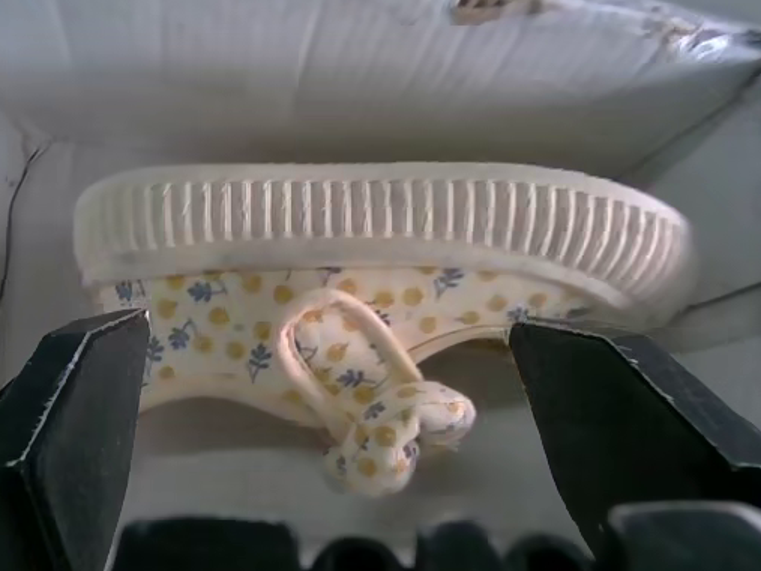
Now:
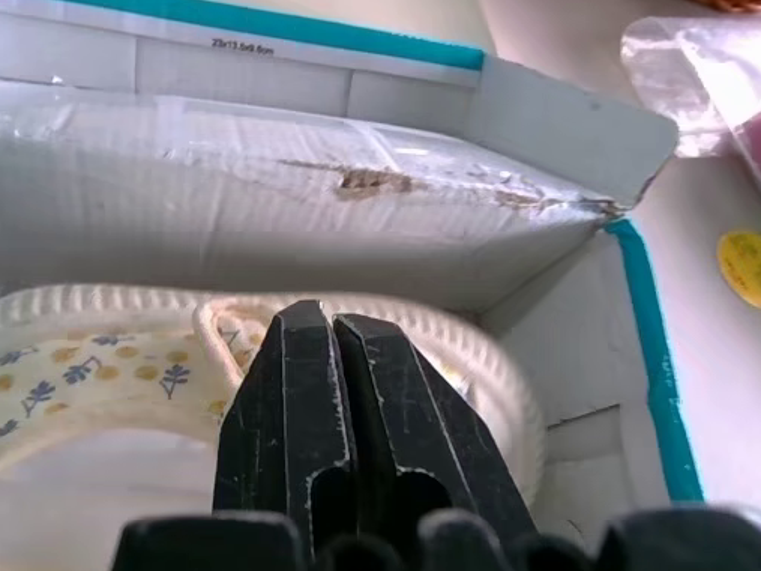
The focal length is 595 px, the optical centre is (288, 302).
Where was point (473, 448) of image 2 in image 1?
on the gripper
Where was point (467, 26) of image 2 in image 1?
out of view
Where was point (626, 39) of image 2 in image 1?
out of view
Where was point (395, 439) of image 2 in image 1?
on the gripper
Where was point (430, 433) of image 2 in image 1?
on the gripper
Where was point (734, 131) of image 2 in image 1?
out of view
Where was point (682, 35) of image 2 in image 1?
out of view
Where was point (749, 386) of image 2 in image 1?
out of view
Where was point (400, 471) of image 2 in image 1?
on the gripper
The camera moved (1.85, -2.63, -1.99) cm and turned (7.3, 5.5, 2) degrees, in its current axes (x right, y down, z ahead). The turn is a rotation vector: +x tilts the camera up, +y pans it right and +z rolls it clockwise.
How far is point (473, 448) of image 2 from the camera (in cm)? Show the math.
Same point in image 1: it moves with the camera, so can't triangulate
Estimated depth ≈ 6.7 cm
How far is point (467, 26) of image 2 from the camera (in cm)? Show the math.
Same point in image 1: out of view, so can't triangulate
Estimated depth ≈ 32.8 cm
